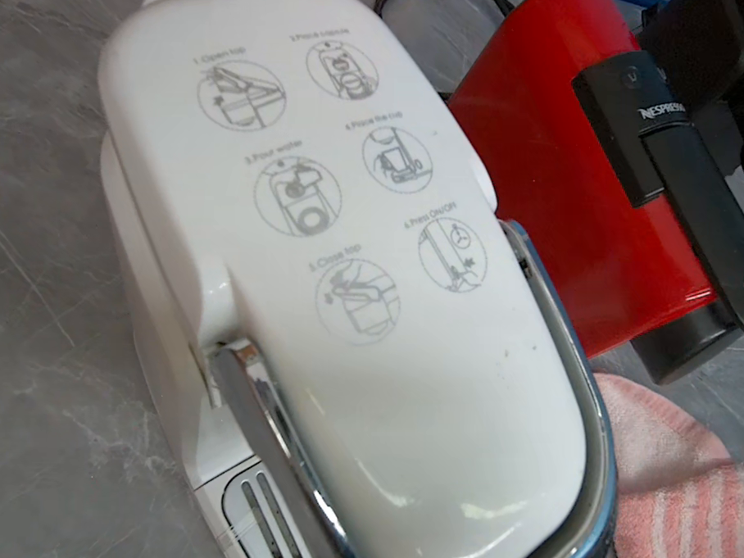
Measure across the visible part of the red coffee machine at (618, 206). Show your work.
Actual span ≈ 20.4 cm
Edge pixels: (508, 16), (706, 358)
Apparent span = √((706 − 508)² + (358 − 16)²) = 395 px
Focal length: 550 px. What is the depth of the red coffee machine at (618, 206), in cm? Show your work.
Depth = focal length × actual span ÷ apparent span = 550 × 20.4 ÷ 395 = 28.4 cm
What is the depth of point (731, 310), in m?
0.25
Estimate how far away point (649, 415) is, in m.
0.42
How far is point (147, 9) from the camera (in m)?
0.16
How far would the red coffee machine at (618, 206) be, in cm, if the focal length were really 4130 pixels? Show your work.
Depth = focal length × actual span ÷ apparent span = 4130 × 20.4 ÷ 395 = 213.3 cm
